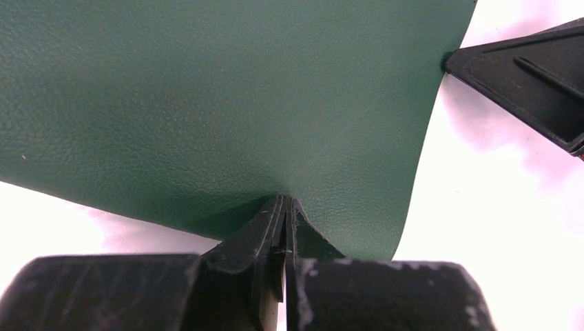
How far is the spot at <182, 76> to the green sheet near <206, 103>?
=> approximately 0.014 m
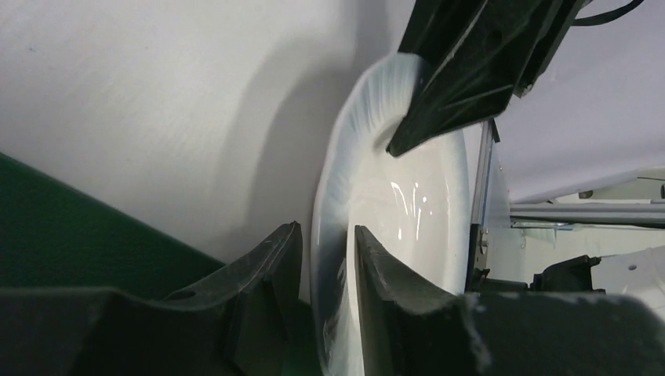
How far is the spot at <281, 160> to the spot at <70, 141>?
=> approximately 0.084 m
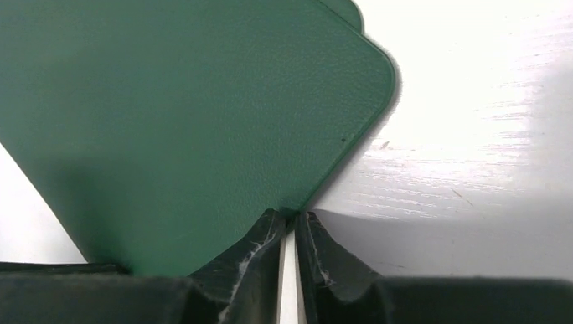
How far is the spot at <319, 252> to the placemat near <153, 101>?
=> approximately 0.145 m
